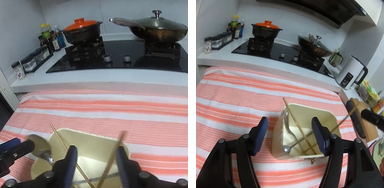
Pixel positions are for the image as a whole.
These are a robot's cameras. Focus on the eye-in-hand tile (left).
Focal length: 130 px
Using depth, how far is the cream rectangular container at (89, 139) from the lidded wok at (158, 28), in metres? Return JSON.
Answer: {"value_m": 0.497}
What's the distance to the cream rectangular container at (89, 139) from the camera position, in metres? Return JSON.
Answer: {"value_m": 0.245}
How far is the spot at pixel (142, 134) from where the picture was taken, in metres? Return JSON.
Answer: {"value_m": 0.341}
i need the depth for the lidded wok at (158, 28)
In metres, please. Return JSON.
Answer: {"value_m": 0.447}
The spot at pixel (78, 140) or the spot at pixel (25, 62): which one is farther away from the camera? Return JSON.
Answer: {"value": "spot at pixel (25, 62)"}
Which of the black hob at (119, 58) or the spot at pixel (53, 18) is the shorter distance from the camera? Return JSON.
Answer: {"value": "black hob at (119, 58)"}
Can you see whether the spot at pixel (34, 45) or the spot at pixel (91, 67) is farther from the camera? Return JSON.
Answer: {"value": "spot at pixel (34, 45)"}
